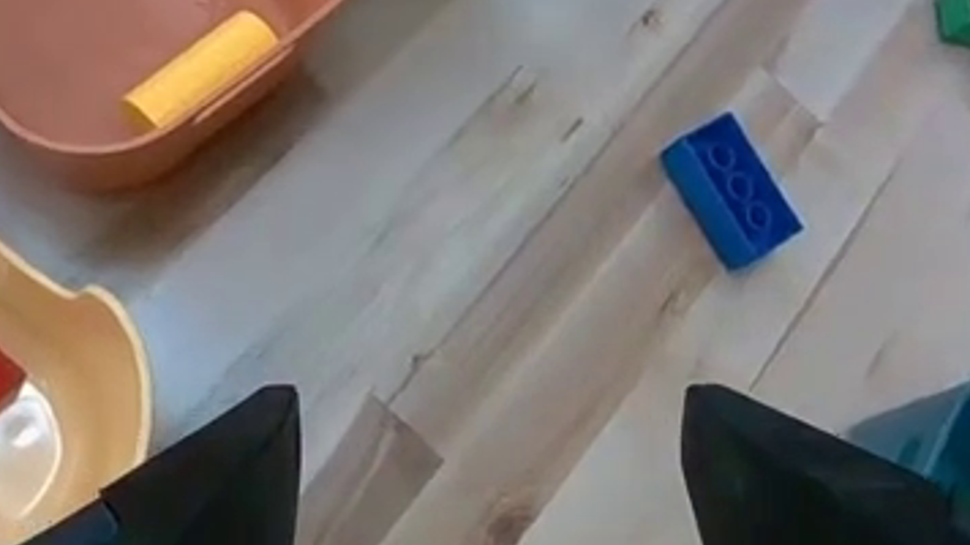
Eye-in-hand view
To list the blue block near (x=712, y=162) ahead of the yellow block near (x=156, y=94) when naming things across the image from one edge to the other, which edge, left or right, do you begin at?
right
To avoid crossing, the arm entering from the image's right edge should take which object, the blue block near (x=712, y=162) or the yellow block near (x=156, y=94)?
the blue block
